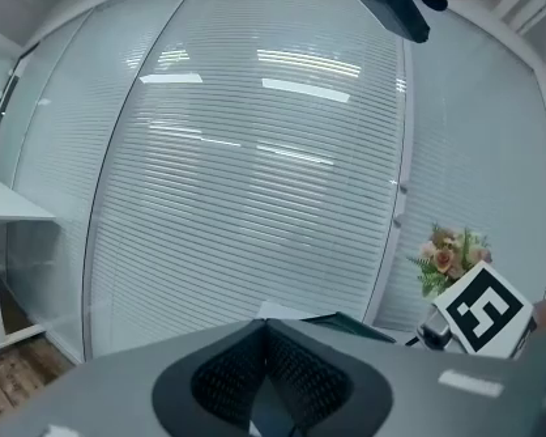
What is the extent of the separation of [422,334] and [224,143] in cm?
68.1

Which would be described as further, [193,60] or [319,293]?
[193,60]

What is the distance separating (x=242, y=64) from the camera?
0.642 m

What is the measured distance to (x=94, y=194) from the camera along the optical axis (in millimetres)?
660

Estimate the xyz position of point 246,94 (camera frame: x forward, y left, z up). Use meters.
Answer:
(0.633, 0.093, 0.439)

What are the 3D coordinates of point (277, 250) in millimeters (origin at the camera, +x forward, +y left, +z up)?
(601, -14, -99)

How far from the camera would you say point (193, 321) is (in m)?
0.617

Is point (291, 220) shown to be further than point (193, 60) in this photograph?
No

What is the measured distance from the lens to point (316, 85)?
61.4 centimetres

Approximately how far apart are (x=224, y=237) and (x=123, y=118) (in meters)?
0.693

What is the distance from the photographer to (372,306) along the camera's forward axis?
54.2 cm

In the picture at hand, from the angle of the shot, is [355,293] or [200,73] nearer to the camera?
[355,293]

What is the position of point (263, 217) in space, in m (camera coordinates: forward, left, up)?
(0.609, 0.030, 0.002)

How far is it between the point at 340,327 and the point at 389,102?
729 millimetres

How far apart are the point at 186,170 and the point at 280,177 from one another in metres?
0.325

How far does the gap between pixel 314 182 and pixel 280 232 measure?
0.613ft

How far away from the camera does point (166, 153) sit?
0.648 metres

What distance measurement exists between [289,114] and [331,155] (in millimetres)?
196

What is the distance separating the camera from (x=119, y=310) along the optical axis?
650mm

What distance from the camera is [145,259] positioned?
2.106 ft

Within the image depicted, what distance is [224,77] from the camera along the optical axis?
644 millimetres
